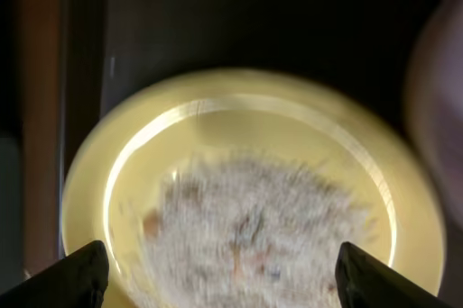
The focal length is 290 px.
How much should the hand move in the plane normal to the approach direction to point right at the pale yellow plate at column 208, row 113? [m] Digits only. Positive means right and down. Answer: [-0.005, -0.034]
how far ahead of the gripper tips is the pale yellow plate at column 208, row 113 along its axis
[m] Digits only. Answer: 0.062
